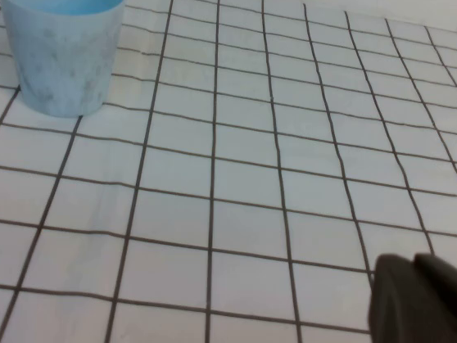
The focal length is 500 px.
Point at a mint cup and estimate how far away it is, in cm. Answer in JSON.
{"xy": [63, 6], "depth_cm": 35.5}
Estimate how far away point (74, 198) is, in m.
0.305
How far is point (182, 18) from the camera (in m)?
0.499
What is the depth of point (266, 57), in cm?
47.8
